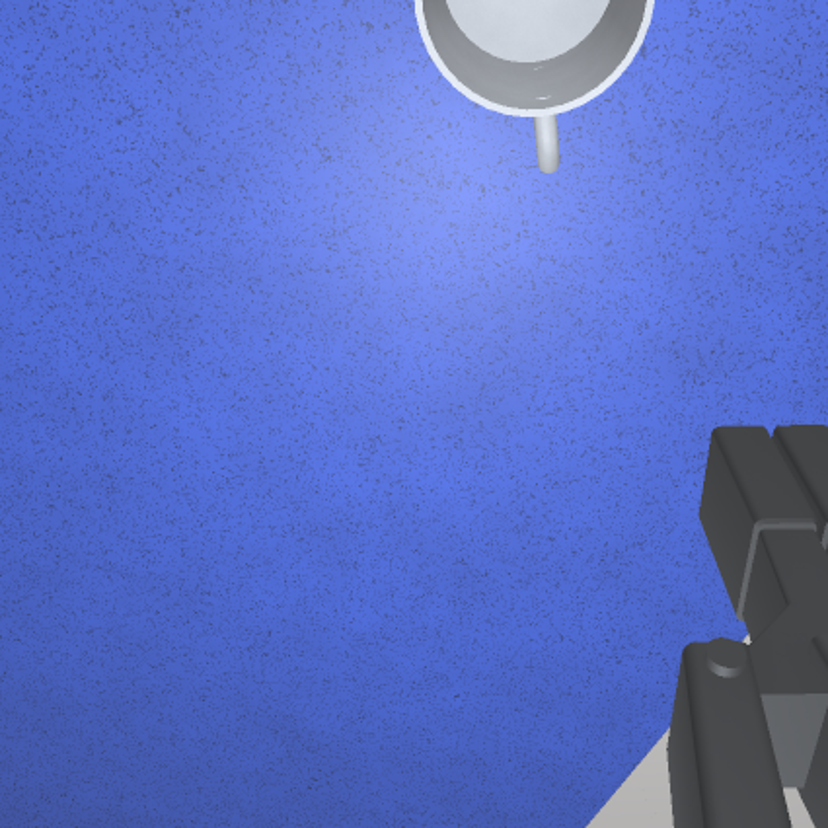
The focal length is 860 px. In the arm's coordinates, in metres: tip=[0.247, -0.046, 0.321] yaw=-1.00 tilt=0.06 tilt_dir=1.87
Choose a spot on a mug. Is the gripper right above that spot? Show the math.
Mug: at (534, 0)
Where the gripper would land: (591, 82)
Gap right in the image ≈ -0.030 m
Gap up in the image ≈ 0.040 m
Image right, in the arm's axes = (cos(yaw), sin(yaw)) = (cos(-1.00), sin(-1.00)) = (0.540, -0.841)
Image up, in the arm's axes = (-sin(yaw), cos(yaw)) = (0.841, 0.540)
Move = gap right × image right + gap up × image up = -0.030 × (0.540, -0.841) + 0.040 × (0.841, 0.540) = (0.017, 0.047) m
Target = tip + move = (0.247, -0.046) + (0.017, 0.047) = (0.264, 0.001) m
Distance to move = √(0.017² + 0.047²) = 0.050 m
Lined up (within 0.02 m)? 0.050 ≥ 0.02, so no
